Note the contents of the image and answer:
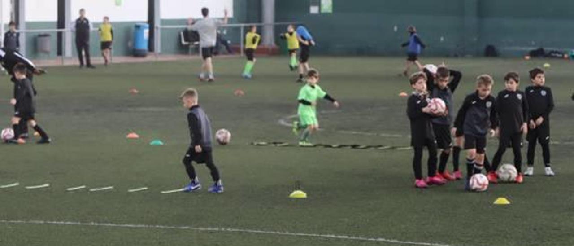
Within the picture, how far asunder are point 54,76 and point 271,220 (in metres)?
26.5

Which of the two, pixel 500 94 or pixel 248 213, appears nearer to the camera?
pixel 248 213

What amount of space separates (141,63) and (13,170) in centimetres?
3068

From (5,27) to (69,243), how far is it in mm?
34377

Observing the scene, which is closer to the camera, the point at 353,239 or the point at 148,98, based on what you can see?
the point at 353,239

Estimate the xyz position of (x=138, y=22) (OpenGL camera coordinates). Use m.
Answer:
(-6.07, 4.13, -52.78)

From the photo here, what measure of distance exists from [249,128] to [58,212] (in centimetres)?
1011

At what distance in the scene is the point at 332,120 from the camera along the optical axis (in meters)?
25.2

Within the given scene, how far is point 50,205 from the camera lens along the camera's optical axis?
46.1 ft

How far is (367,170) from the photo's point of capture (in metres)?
17.3

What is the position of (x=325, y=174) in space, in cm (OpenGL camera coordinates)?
(51, -67, -1683)

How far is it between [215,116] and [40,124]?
364 cm

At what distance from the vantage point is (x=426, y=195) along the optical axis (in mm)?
15008

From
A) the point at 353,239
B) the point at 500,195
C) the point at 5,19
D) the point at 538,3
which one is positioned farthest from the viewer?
the point at 538,3

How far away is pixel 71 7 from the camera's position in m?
48.9

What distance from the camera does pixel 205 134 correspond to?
15.0 meters

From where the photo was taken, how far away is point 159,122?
80.5 ft

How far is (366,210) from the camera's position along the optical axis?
1382cm

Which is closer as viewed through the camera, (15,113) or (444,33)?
(15,113)

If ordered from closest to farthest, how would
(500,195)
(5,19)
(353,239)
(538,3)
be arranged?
(353,239) < (500,195) < (5,19) < (538,3)

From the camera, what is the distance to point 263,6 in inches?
2319

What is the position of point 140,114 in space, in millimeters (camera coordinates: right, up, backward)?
(-2996, 169, -26266)

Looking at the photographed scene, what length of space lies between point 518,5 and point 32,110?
123 feet
